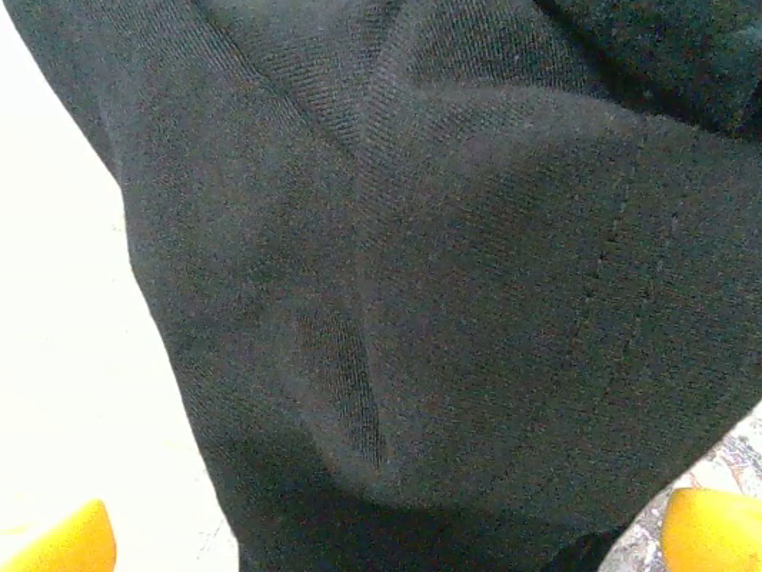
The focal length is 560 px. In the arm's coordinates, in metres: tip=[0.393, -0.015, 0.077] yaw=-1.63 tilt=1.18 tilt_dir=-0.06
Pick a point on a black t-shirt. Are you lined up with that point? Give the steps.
Black t-shirt: pixel (466, 295)
Going straight down, the gripper lands at: (389, 570)
Gap right in the image ≈ 0.011 m
Gap up in the image ≈ 0.015 m
Image right, in the arm's axes = (cos(yaw), sin(yaw)) = (cos(-1.63), sin(-1.63)) = (-0.059, -0.998)
Image up, in the arm's axes = (-sin(yaw), cos(yaw)) = (0.998, -0.059)
Move = gap right * image right + gap up * image up = 0.011 * (-0.059, -0.998) + 0.015 * (0.998, -0.059) = (0.014, -0.012) m
Target = tip + move = (0.393, -0.015) + (0.014, -0.012) = (0.407, -0.027) m
Length of the move = sqrt(0.014^2 + (-0.012)^2) = 0.018 m
Lined up (within 0.02 m)? 0.018 < 0.02, so yes
